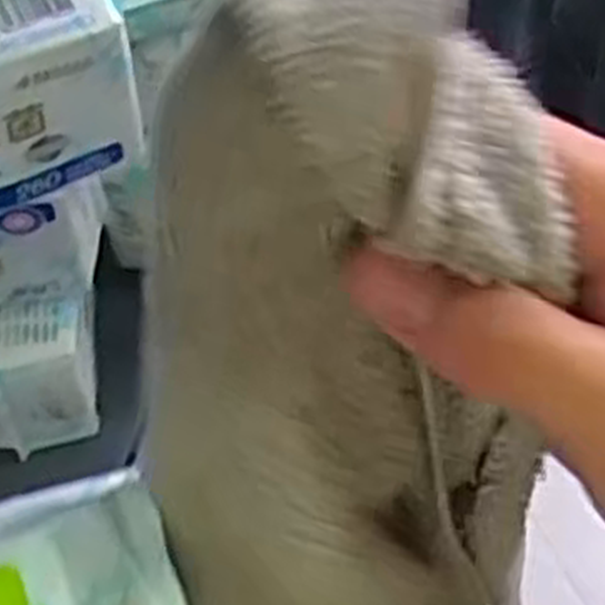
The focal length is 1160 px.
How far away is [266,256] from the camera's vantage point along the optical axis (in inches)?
8.84

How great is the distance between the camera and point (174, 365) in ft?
0.766

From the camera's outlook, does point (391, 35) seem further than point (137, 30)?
No

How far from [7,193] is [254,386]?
12.49 inches

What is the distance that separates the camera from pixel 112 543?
26.0cm

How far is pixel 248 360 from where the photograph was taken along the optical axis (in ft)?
0.764

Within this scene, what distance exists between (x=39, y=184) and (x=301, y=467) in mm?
317

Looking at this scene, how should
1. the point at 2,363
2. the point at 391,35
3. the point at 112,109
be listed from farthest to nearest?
the point at 2,363
the point at 112,109
the point at 391,35

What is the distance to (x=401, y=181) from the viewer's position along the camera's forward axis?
7.56 inches

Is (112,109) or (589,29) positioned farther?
(112,109)

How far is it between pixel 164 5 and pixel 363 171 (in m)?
0.366

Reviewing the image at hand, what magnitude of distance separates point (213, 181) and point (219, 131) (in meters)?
0.010

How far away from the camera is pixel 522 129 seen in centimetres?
20.7

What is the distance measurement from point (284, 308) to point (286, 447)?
0.030 metres

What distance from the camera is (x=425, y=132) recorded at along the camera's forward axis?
0.192m

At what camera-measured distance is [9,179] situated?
0.509 metres

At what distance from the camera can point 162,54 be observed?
599mm

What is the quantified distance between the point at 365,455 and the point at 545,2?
11.32 inches

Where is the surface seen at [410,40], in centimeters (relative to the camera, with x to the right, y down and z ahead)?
(1.7, -4.2, 18.3)

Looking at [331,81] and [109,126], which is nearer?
[331,81]

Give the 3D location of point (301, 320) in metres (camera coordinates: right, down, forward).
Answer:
(0.000, 0.003, 0.234)

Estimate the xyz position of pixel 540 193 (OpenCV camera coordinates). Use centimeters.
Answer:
(4.3, -2.0, 21.1)

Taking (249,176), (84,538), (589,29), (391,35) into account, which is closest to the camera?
(391,35)
